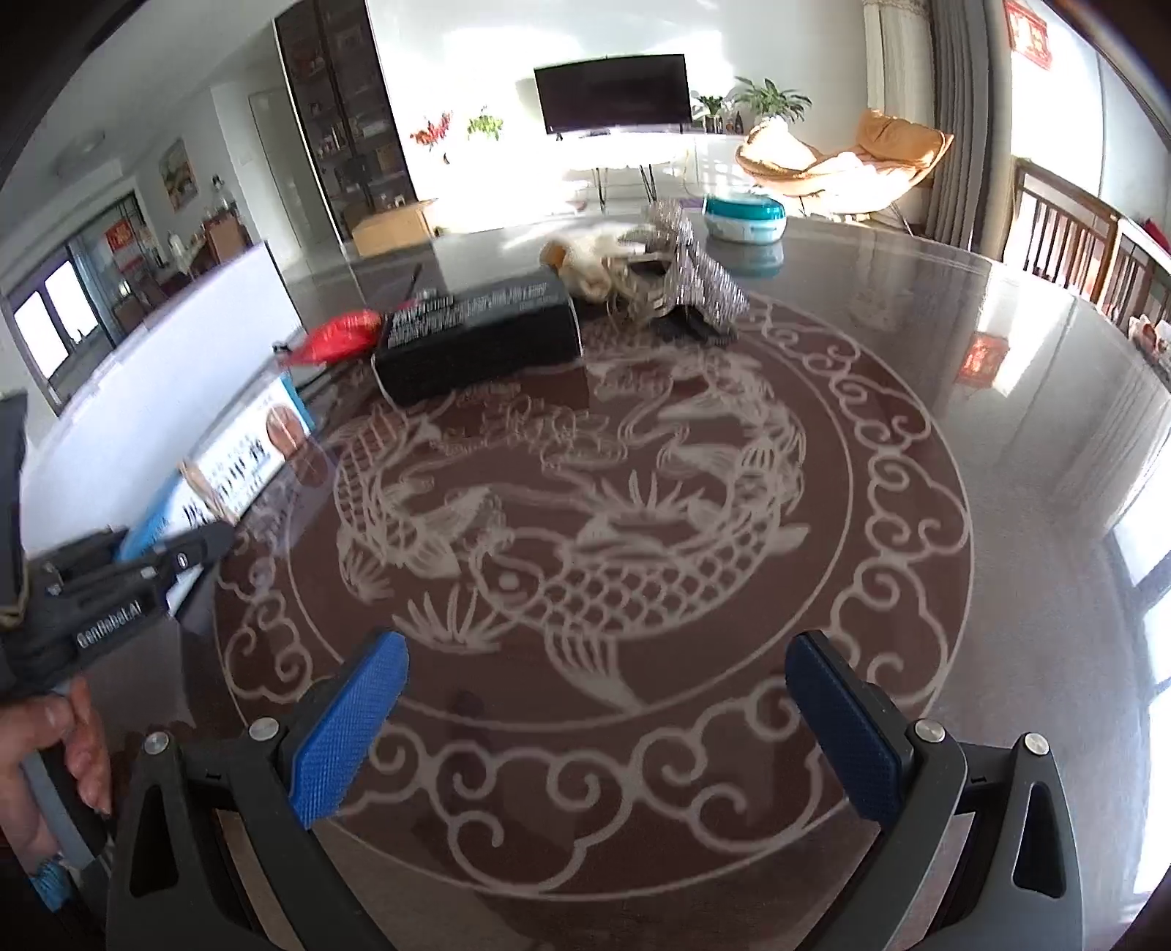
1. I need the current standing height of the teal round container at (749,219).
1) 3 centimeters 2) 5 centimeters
1)
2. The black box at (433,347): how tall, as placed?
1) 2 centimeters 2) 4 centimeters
2)
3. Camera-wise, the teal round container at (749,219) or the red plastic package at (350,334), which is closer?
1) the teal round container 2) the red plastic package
2)
